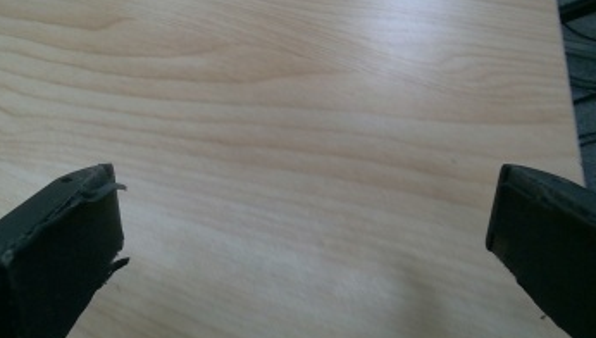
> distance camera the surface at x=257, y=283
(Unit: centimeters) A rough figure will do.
Around 11 cm.
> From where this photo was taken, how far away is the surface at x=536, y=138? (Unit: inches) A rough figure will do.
That's 6 in.
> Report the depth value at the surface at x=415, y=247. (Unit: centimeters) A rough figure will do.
Depth: 12 cm.
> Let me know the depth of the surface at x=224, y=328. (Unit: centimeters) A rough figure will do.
It's 10 cm away.
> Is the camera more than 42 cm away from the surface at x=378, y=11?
No.
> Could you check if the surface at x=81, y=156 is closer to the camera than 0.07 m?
No.
